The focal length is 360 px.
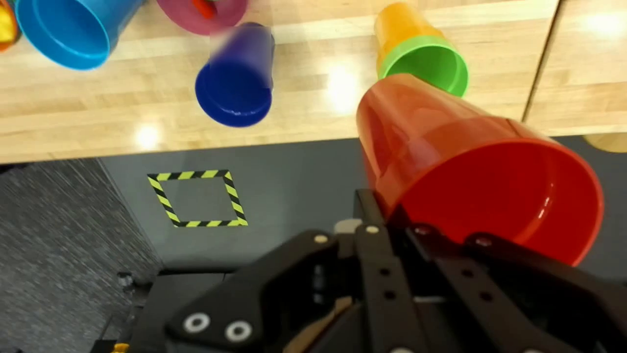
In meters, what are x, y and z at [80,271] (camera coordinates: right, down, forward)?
(-1.627, 0.665, 2.505)

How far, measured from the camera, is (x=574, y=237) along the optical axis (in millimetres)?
163

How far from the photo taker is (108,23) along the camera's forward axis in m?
0.37

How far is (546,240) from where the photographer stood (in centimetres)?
17.5

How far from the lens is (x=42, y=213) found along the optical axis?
2.13 metres

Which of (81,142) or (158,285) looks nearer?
(81,142)

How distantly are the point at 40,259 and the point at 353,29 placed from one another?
2.81m

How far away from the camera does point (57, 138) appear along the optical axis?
0.64 metres

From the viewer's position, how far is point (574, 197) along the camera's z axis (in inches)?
6.38

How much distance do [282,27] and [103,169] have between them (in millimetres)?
1756

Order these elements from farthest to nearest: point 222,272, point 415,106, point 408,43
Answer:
point 222,272 → point 408,43 → point 415,106

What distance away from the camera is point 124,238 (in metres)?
2.26

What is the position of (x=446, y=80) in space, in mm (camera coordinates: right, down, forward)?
(150, -110, 408)

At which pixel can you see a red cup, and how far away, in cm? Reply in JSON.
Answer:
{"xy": [509, 191], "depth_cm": 19.2}

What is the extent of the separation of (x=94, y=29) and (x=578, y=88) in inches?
26.68

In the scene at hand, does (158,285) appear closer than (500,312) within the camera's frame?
No

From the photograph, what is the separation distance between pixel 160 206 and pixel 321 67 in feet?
5.88

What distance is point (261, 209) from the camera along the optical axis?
6.712 feet
